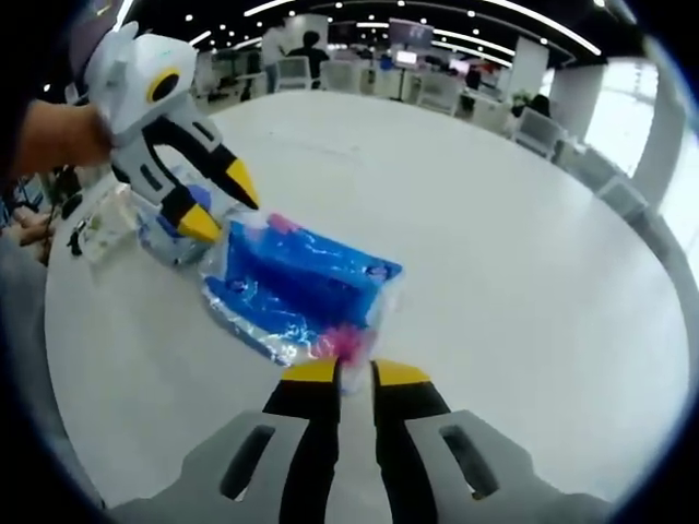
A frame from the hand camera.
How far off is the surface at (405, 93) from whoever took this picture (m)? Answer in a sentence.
The surface at (405, 93) lies at roughly 2.647 m from the camera.
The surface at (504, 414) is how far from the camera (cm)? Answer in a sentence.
The surface at (504, 414) sits 11.1 cm from the camera.
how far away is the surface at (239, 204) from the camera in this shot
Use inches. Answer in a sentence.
The estimated depth of the surface at (239, 204) from the camera is 8.8 in.
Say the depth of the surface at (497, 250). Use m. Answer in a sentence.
From the lens, the surface at (497, 250) is about 0.221 m away.
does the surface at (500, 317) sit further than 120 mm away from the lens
Yes.
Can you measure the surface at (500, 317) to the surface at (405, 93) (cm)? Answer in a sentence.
Between the surface at (500, 317) and the surface at (405, 93), the distance is 350.2 cm.
